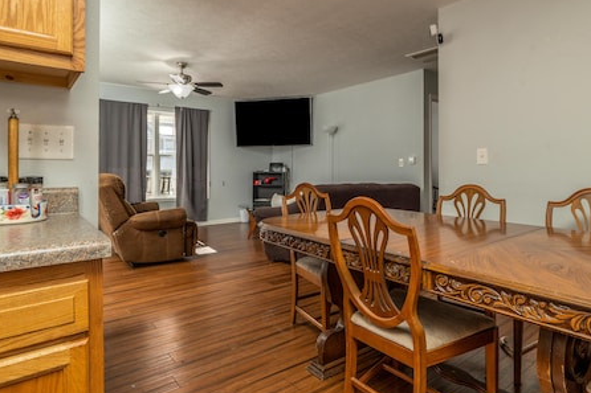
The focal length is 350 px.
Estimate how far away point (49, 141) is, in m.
1.286
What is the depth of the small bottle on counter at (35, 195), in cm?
116.6
